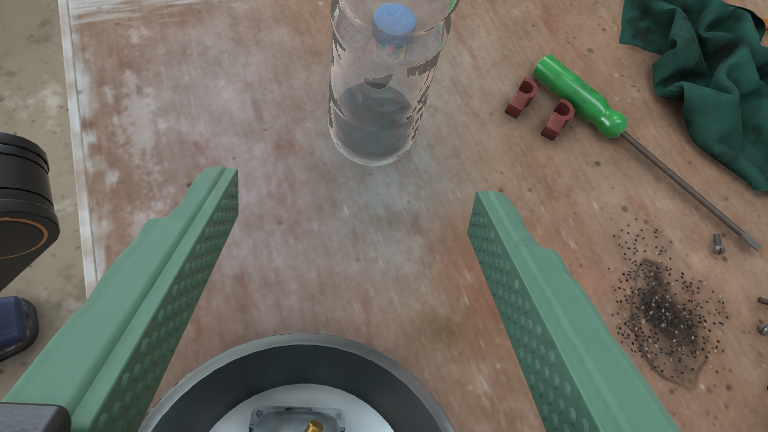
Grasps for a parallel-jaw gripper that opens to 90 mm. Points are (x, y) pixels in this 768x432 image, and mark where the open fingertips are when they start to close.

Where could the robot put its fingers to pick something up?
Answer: [[628, 163], [648, 144]]

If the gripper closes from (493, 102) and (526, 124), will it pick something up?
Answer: Yes

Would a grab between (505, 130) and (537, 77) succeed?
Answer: No

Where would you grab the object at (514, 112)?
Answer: [[504, 90], [538, 111]]

